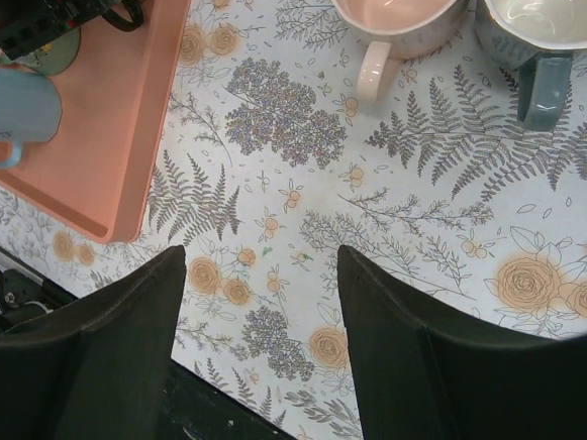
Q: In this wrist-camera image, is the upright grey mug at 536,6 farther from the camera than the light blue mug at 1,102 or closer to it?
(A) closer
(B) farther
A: (A)
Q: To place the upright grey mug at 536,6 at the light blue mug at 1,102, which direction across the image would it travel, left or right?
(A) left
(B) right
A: (A)
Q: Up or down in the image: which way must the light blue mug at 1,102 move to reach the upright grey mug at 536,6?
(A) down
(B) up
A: (B)
